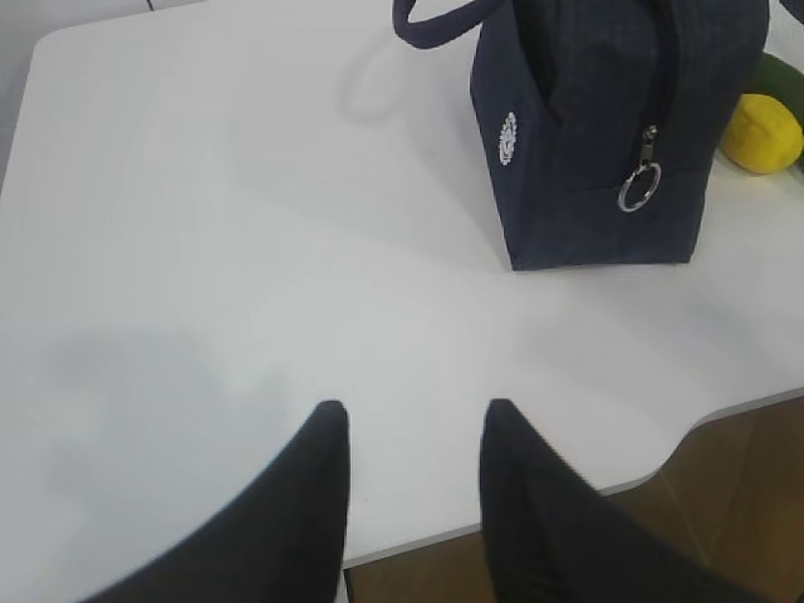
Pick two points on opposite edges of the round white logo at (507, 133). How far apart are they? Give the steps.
Real size ≈ 3.4 cm
Opposite edges: (505, 165), (510, 112)
Apparent size = √((510 - 505)² + (165 - 112)²) = 53 px
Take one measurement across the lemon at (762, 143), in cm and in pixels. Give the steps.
Real size ≈ 5.1 cm
Opposite edges: (749, 170), (782, 104)
Apparent size = √((782 - 749)² + (170 - 104)²) = 74 px
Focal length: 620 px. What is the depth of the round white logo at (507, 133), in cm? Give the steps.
Depth = focal length × real size / apparent size = 620 × 3.4 / 53 = 39.8 cm
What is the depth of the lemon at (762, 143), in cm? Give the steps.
Depth = focal length × real size / apparent size = 620 × 5.1 / 74 = 42.7 cm
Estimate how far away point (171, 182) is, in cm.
49.7
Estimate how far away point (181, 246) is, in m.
0.456
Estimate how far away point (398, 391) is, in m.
0.376
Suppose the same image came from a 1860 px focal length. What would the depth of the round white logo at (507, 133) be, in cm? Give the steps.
Depth = focal length × real size / apparent size = 1860 × 3.4 / 53 = 119.3 cm
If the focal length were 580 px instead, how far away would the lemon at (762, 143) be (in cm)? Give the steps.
Depth = focal length × real size / apparent size = 580 × 5.1 / 74 = 40.0 cm
